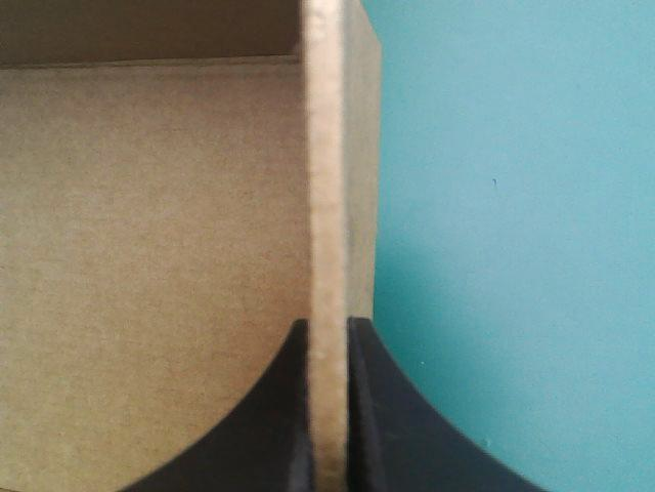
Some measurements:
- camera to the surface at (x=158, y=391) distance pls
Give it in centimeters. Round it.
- Approximately 18 centimeters.
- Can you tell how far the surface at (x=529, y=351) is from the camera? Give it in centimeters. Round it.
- Approximately 33 centimeters.
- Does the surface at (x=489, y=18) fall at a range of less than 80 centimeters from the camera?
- Yes.
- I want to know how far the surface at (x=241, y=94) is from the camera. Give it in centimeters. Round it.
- Approximately 17 centimeters.
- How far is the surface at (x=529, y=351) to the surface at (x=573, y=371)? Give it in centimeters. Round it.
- Approximately 3 centimeters.
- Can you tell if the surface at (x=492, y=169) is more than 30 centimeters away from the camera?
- Yes.
